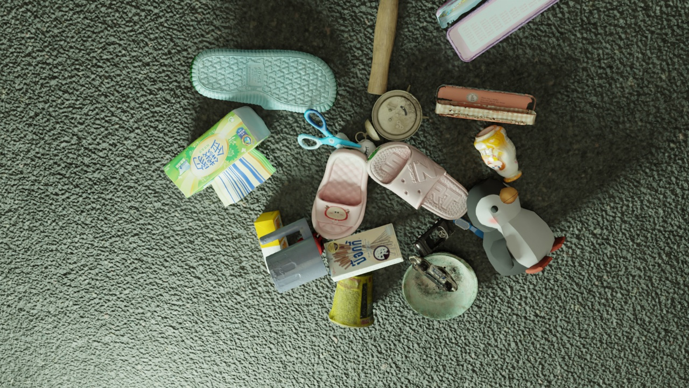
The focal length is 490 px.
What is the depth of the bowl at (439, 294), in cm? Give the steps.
Edge pixels: (401, 285), (477, 285)
Physical size parallel to the image plane ~ 16.0 cm
Size in the image = 477 - 401 = 76 px
Depth = focal length * physical size / size in the image = 490 * 16.0 / 76 = 103.2 cm
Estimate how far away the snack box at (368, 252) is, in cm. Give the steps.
Edge pixels: (328, 264), (398, 242)
Physical size parallel to the image plane ~ 15.1 cm
Size in the image = sqrt((398 - 328)**2 + (264 - 242)**2) = 73 px
Depth = focal length * physical size / size in the image = 490 * 15.1 / 73 = 101.4 cm
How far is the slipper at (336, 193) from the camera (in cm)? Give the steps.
Edge pixels: (356, 149), (329, 239)
Physical size parallel to the image plane ~ 18.7 cm
Size in the image = sqrt((356 - 329)**2 + (239 - 149)**2) = 94 px
Depth = focal length * physical size / size in the image = 490 * 18.7 / 94 = 97.5 cm
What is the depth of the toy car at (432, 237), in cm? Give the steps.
Edge pixels: (418, 254), (453, 222)
Physical size parallel to the image plane ~ 9.5 cm
Size in the image = sqrt((453 - 418)**2 + (254 - 222)**2) = 47 px
Depth = focal length * physical size / size in the image = 490 * 9.5 / 47 = 99.0 cm
